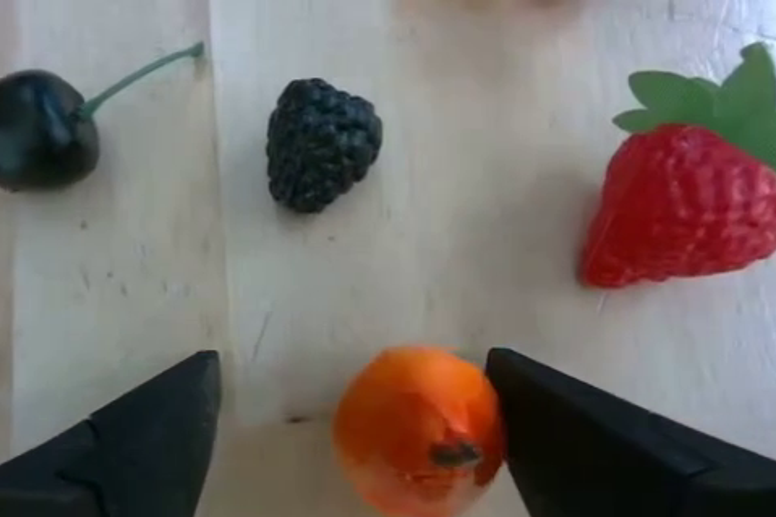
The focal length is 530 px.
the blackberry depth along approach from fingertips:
0.4 inches
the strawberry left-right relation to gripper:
Right
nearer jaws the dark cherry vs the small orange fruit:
The small orange fruit
